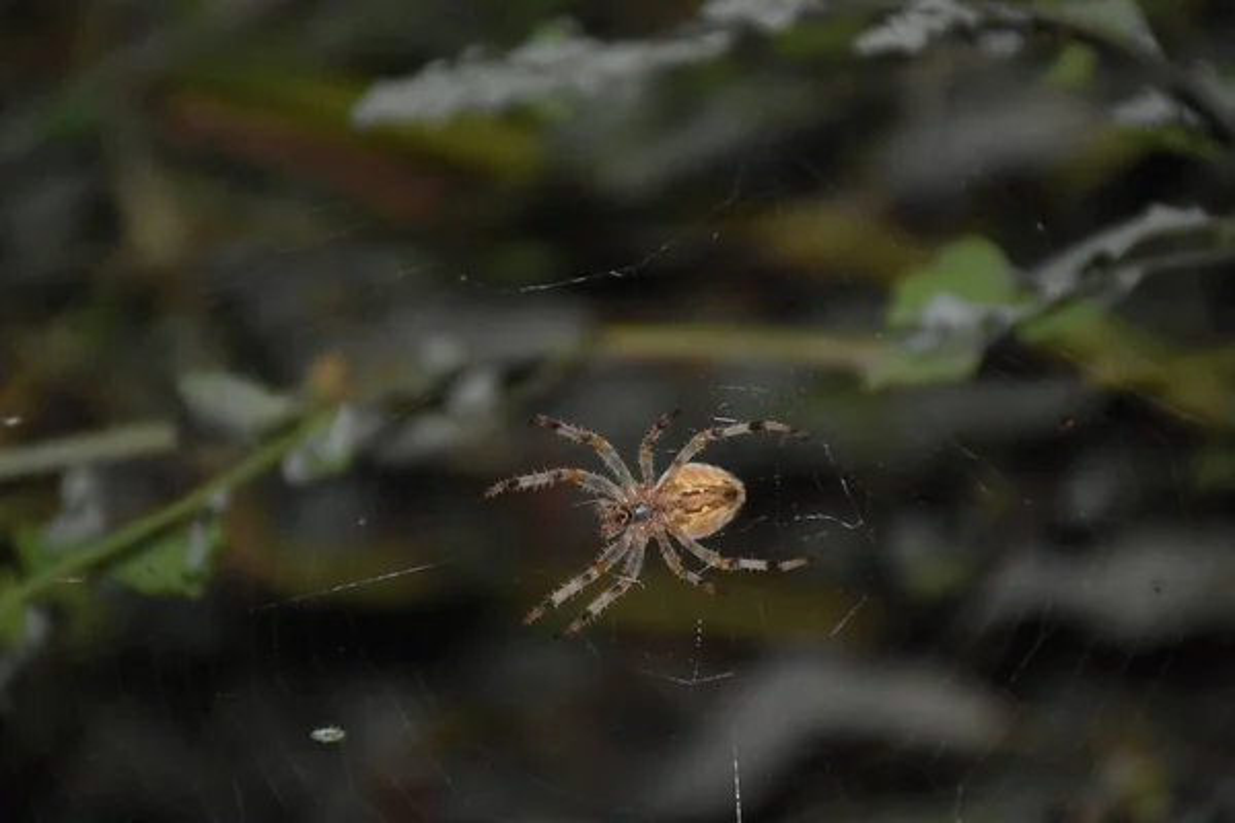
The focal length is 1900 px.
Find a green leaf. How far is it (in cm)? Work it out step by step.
Position in the image: (956, 280)
Opposite edges: (892, 303), (1009, 266)
Size in the image = sqrt((1009 - 892)**2 + (303 - 266)**2) = 123 px
Real size ~ 1.6 cm
Depth = focal length * real size / size in the image = 1900 * 1.6 / 123 = 24.7 cm
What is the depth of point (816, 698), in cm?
28.7
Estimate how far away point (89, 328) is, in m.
0.316
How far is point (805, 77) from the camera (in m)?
0.314
